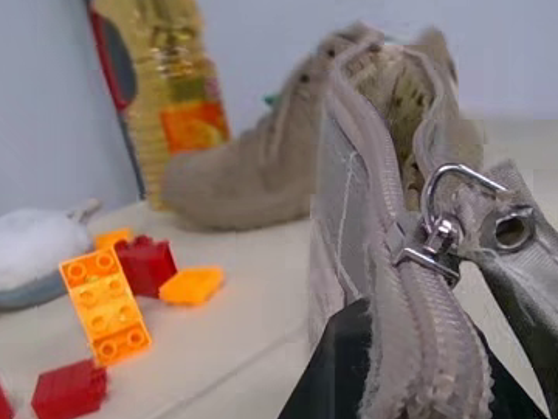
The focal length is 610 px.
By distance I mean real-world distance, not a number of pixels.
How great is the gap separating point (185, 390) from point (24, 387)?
101mm

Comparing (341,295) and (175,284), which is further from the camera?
(175,284)

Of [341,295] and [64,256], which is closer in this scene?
[341,295]

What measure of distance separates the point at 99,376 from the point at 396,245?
0.26m

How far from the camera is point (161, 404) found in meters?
0.29

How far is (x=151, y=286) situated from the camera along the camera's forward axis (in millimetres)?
411

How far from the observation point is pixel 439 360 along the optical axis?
0.192 feet

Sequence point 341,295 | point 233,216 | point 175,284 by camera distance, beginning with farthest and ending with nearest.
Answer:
point 233,216
point 175,284
point 341,295

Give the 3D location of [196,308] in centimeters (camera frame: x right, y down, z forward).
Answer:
(-5.1, 6.2, 38.5)

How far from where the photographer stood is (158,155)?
0.59 meters

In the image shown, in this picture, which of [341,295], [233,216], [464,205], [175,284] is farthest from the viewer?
[233,216]

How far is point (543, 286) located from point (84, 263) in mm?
315

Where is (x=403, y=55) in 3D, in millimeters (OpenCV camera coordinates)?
(29, -35, 142)

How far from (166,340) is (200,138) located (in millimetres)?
276

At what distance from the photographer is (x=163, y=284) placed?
0.40m

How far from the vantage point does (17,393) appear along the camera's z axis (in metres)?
0.33

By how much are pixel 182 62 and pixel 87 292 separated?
0.980 ft

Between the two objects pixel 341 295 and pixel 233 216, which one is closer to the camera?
pixel 341 295

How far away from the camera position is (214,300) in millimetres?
391

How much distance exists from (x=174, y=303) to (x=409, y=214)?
32.5cm

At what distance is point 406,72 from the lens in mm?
137

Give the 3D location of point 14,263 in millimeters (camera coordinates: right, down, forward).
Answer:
(-179, 37, 432)

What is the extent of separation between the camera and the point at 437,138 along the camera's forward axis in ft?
0.36
